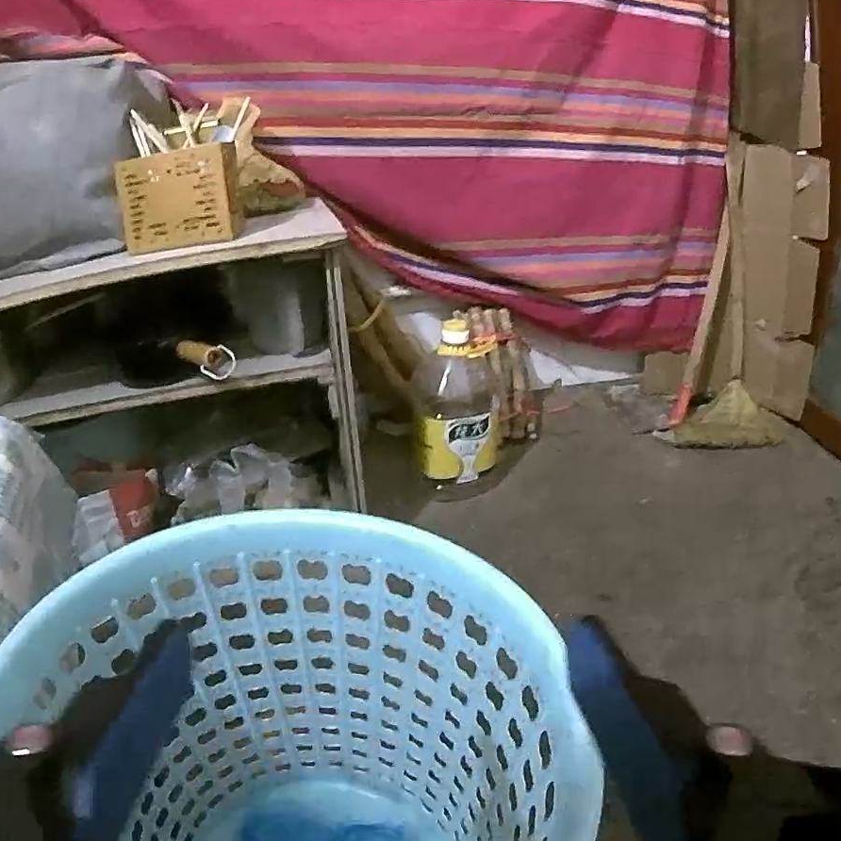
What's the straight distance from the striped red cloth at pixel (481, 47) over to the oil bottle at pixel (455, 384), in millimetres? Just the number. 652
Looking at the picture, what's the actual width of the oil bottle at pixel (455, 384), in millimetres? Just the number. 150
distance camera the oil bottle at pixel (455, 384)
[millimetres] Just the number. 1033
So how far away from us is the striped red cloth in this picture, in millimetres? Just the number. 860
